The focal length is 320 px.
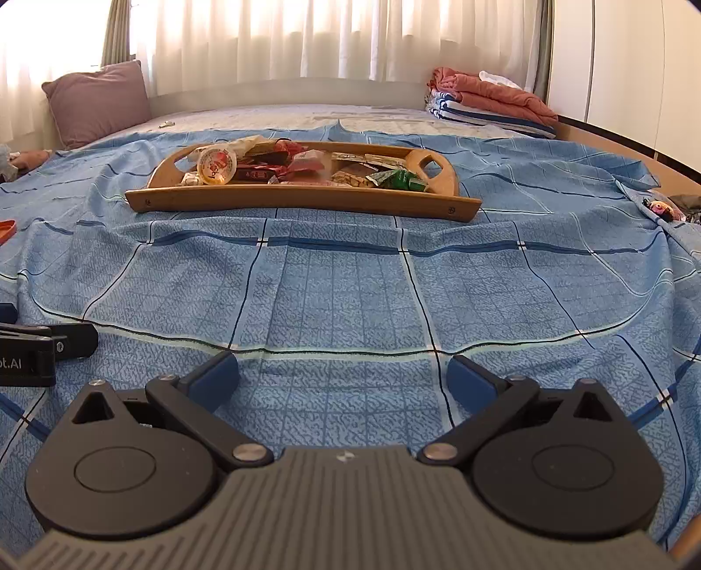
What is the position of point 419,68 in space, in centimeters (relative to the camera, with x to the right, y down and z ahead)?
(37.1, -107.3, 138.8)

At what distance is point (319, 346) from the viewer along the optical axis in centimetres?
16.2

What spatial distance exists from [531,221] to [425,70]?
5.025 ft

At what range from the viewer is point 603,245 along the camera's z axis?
0.284 metres

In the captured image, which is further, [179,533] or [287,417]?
[287,417]

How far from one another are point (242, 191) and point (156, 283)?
13.4cm

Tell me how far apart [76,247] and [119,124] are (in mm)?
1487

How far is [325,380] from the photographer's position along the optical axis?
0.145 meters

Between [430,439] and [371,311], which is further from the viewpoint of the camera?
[371,311]

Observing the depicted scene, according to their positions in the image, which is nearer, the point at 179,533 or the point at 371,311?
the point at 179,533

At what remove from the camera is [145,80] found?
1337mm

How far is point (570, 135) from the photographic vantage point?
3.527ft

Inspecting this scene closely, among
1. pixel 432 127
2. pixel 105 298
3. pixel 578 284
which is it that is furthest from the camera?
pixel 432 127

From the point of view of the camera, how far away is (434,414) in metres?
0.130

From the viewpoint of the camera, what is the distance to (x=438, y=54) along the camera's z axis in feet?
4.412

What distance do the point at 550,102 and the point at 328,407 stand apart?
67.80 inches

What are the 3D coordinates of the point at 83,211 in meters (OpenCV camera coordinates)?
(-0.300, -0.078, 0.278)

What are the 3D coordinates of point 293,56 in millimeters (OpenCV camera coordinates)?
(-265, -1108, 1339)

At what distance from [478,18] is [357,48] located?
68.4 cm

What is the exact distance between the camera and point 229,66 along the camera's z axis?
1.349 m

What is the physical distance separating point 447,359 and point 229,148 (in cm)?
32.5

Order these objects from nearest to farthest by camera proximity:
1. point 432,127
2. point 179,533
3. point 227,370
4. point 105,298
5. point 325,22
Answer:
1. point 179,533
2. point 227,370
3. point 105,298
4. point 432,127
5. point 325,22

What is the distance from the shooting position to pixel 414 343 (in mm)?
167
